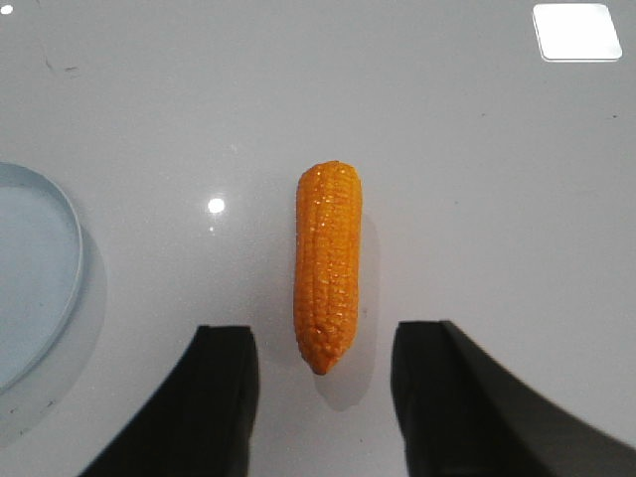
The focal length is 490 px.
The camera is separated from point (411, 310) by 31.5 cm.
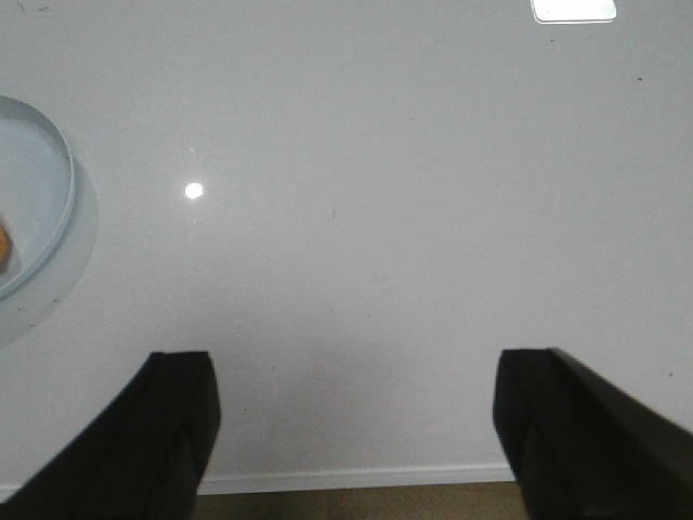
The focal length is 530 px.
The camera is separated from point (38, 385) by 34.2 cm.
